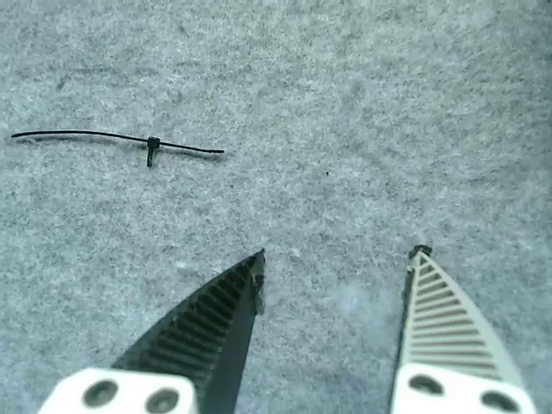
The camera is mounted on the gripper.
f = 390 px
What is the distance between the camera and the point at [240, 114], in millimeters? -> 182
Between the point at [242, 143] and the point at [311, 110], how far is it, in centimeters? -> 3.5
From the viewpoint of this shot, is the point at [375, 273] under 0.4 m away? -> yes
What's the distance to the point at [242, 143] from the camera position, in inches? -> 7.1
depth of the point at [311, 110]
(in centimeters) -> 17.7
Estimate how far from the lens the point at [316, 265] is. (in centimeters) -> 17.0
